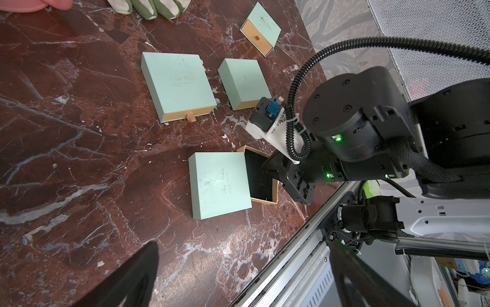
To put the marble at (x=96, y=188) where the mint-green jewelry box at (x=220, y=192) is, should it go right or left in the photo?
Right

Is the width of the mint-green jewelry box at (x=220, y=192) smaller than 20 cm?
Yes

